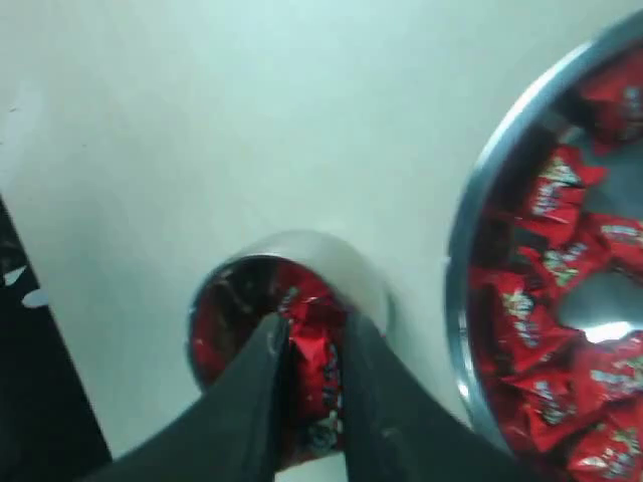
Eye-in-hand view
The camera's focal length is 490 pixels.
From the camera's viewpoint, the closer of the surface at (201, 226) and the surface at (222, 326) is the surface at (222, 326).
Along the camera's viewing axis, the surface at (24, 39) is 29.1 cm out.
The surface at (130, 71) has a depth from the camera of 27.3 cm.
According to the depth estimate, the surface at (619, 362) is 20.1 cm from the camera.
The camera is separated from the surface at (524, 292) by 20.8 cm.
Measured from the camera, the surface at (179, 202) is 27.0 cm away.
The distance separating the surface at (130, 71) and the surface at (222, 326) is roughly 15.9 cm.
